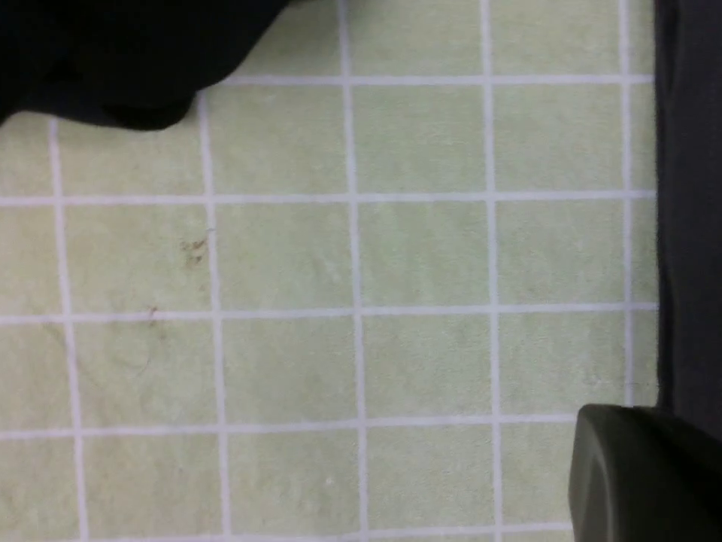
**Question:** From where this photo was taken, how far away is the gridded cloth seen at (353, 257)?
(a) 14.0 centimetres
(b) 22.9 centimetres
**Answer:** b

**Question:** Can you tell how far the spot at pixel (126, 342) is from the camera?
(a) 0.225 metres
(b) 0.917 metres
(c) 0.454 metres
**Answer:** a

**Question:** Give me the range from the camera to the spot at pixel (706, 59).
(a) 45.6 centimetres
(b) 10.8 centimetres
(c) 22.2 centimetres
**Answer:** c

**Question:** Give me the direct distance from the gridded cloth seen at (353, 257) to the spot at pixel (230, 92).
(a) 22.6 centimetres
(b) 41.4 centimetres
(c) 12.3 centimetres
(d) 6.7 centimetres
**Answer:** d

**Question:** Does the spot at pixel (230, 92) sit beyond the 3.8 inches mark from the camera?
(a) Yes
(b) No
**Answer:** a

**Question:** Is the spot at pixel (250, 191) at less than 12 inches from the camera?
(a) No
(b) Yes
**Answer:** b

